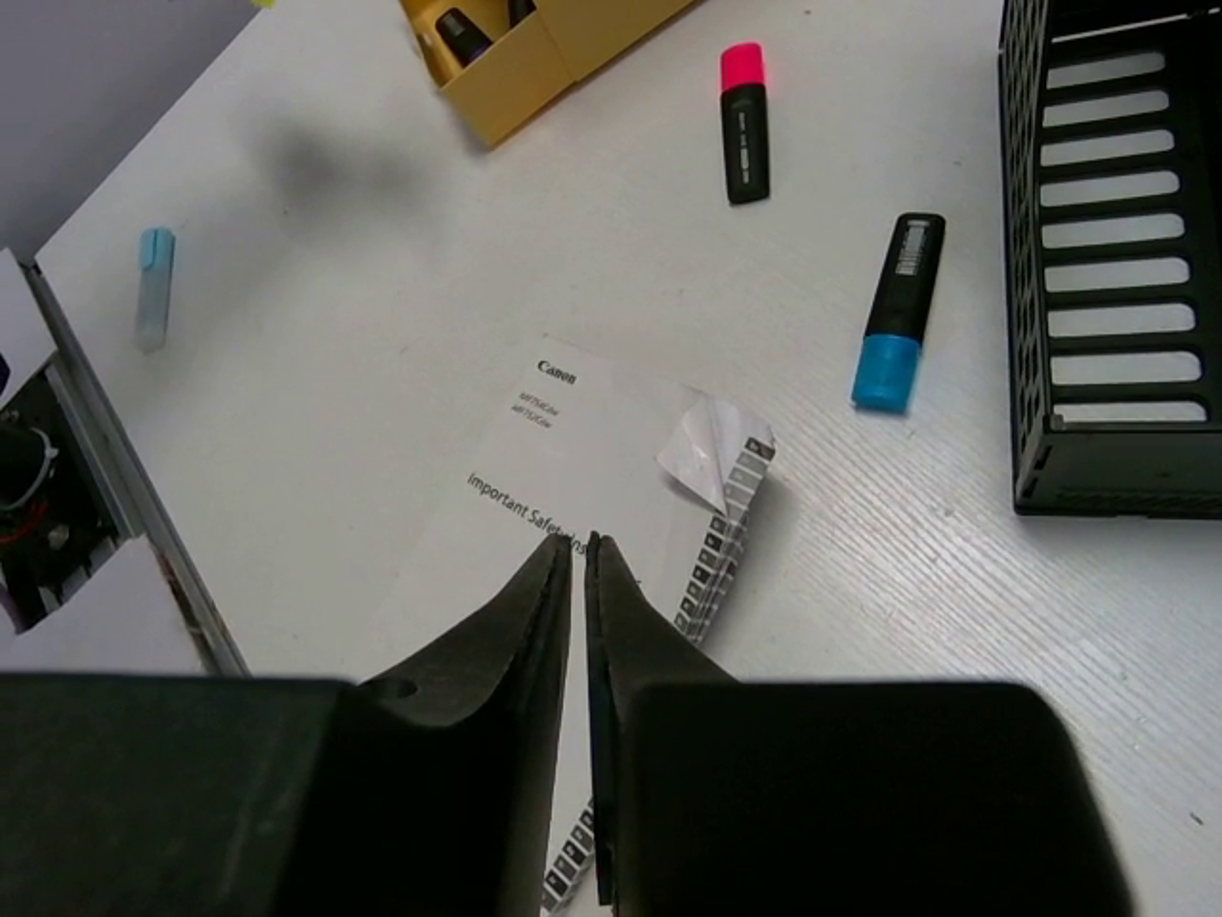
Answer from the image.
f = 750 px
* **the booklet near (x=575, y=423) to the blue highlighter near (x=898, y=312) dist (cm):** 17.4
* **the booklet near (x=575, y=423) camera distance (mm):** 413
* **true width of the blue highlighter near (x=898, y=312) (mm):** 26
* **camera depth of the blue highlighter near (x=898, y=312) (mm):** 359
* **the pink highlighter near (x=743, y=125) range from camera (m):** 0.430
